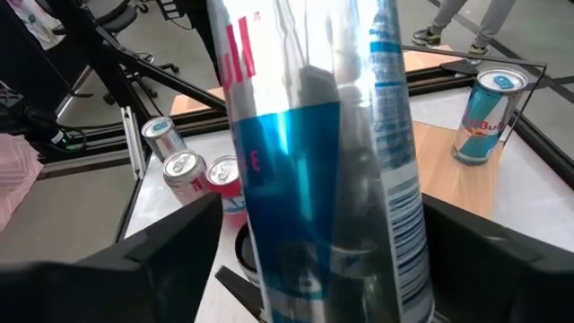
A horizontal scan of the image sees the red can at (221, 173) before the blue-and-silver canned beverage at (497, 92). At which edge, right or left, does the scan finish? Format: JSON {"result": "right"}
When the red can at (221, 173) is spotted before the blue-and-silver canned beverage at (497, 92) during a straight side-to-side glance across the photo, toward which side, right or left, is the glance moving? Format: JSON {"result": "right"}
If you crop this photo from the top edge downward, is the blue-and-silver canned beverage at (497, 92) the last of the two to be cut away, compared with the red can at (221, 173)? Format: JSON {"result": "no"}
